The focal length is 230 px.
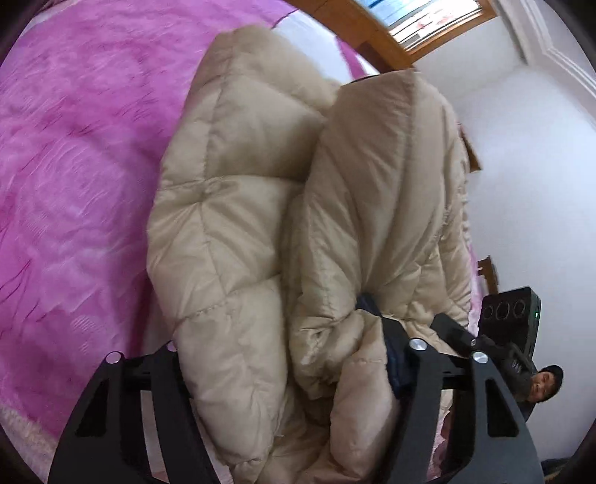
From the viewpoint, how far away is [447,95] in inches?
73.40

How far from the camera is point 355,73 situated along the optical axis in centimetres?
66.5

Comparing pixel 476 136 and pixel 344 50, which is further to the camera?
pixel 476 136

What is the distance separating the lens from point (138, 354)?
0.265 feet

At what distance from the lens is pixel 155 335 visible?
9.1 cm

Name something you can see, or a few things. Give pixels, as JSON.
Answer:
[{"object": "beige quilted puffer jacket", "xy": [238, 208]}, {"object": "window", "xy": [421, 22]}, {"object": "pink bed cover", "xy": [67, 178]}]

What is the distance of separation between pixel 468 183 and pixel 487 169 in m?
0.290

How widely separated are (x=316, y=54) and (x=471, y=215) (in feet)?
6.382

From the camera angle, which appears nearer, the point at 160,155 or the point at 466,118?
the point at 160,155

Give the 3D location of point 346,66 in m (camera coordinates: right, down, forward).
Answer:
(0.182, -0.645, 0.636)

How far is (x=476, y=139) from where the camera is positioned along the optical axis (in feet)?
5.653

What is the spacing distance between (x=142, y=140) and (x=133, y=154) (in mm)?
16

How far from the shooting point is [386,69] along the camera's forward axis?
65.96 inches

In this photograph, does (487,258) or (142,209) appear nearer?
(142,209)

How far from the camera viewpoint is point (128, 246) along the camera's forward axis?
0.099 meters

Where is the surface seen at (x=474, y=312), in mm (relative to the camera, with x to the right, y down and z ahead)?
(585, 226, 565)

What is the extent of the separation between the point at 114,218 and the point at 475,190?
2.448 meters

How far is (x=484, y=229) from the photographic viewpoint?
4.943 ft
